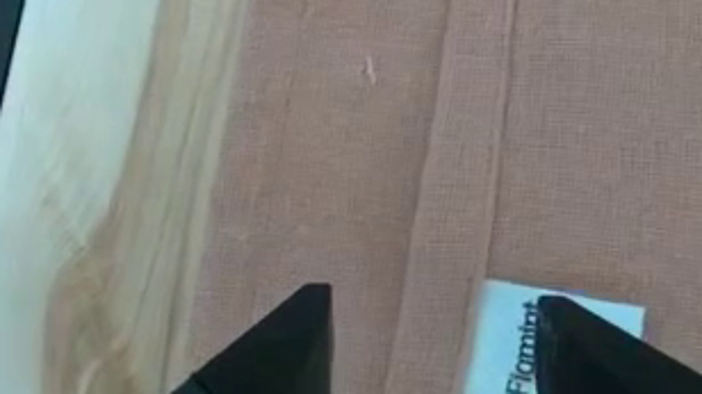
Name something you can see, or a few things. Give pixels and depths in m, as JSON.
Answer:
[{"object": "small white label", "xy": [500, 358], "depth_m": 0.149}]

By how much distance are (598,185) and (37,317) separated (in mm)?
130

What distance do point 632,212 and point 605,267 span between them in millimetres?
12

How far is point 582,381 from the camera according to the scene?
0.09 m

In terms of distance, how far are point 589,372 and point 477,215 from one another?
7.3 centimetres

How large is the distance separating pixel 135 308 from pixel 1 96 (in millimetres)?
65

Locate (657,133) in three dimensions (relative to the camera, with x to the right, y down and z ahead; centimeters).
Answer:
(6.3, -1.3, 15.0)

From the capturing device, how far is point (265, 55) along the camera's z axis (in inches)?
6.68

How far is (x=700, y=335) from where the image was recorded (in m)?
0.14

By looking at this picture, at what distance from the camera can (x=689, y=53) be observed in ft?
0.49

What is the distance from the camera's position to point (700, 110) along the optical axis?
0.487ft

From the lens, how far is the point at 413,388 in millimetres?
152

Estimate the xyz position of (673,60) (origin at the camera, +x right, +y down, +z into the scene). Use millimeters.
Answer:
(67, -28, 151)

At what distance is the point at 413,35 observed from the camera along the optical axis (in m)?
0.16

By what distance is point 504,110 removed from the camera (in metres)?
0.16
